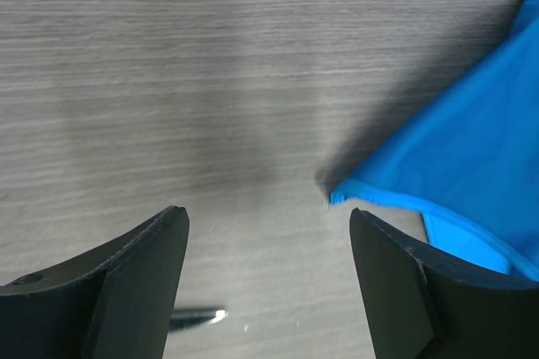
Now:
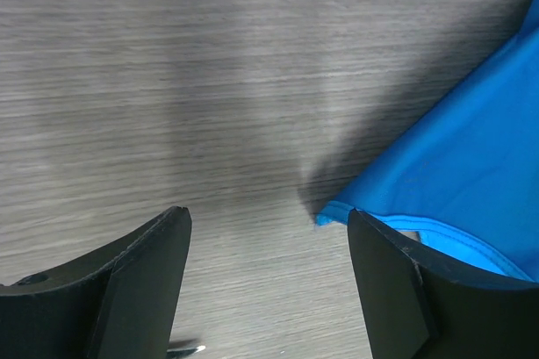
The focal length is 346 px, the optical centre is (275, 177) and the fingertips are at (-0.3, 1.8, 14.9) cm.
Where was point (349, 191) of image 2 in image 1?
[358, 171]
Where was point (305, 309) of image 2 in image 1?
[319, 283]
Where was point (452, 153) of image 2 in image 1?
[450, 142]
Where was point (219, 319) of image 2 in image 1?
[241, 288]
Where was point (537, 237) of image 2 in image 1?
[533, 222]
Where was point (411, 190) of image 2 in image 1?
[413, 173]
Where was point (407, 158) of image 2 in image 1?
[410, 145]
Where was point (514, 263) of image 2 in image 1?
[512, 247]
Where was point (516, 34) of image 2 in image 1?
[506, 40]
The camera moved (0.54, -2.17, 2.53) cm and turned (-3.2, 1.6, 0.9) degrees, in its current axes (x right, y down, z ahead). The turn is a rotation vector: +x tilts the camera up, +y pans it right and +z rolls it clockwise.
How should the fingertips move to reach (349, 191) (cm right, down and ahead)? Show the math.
Match in image 1: (358, 171)
Lens distortion: small
Without the rotation = (358, 171) rotated by (3.2, -1.6, -0.9) degrees = (348, 151)
Disparity in y = 151 - 191 = -40 px
Pixels from centre = 151 - 177 = -26 px
Depth = (focal length * move down - pixels from centre * move ahead) / disparity = (346 * (-2.17) - (-26) * 2.53) / (-40) = (-750.82 - (-65.78)) / (-40) = -685.04 / (-40) = 17.1 cm
Right of the camera = (x - centre x) * depth / focal length = (349 - 275) * 17.1 / 346 = 3.7 cm
Down from the camera = (y - centre y) * depth / focal length = (191 - 177) * 17.1 / 346 = 0.7 cm
Offset = (right, down, depth) - fingertips = (3.7, 0.7, 17.1) - (-0.3, 1.8, 14.9) = (4.0, -1.1, 2.2) cm
Between the fingers? no
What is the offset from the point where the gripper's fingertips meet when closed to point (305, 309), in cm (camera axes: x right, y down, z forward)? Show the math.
Match in image 1: (319, 283)
Lens distortion: small
Without the rotation = (319, 283) rotated by (3.2, -1.6, -0.9) degrees = (310, 261)
Disparity in y = 261 - 309 = -48 px
Pixels from centre = 261 - 177 = 84 px
Depth = (focal length * move down - pixels from centre * move ahead) / disparity = (346 * (-2.17) - 84 * 2.53) / (-48) = (-750.82 - 212.52) / (-48) = -963.34 / (-48) = 20.1 cm
Right of the camera = (x - centre x) * depth / focal length = (305 - 275) * 20.1 / 346 = 1.7 cm
Down from the camera = (y - centre y) * depth / focal length = (309 - 177) * 20.1 / 346 = 7.7 cm
Offset = (right, down, depth) - fingertips = (1.7, 7.7, 20.1) - (-0.3, 1.8, 14.9) = (2.0, 5.9, 5.2) cm
Between the fingers? no
